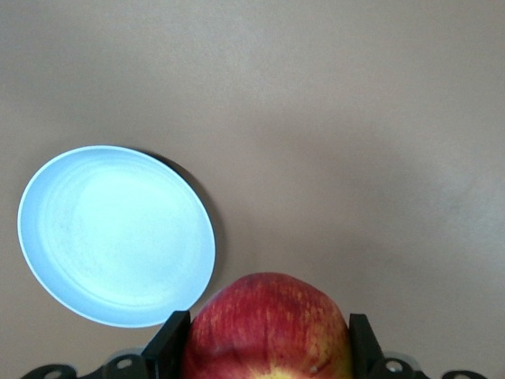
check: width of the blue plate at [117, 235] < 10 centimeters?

nope

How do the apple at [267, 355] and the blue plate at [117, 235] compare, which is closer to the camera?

the apple

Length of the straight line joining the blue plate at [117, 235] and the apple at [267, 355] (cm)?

31.4 centimeters

